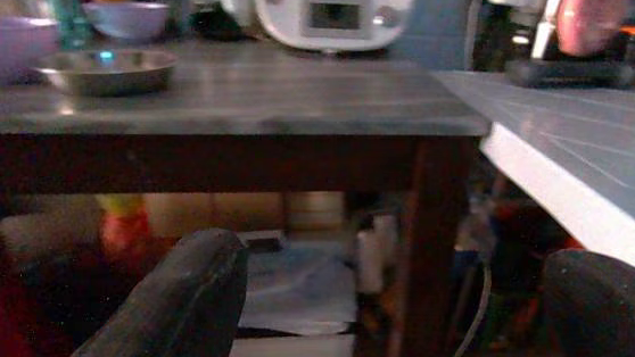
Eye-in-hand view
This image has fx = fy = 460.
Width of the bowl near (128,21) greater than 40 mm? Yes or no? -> Yes
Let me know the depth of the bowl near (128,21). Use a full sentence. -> The camera is separated from the bowl near (128,21) by 0.818 m.
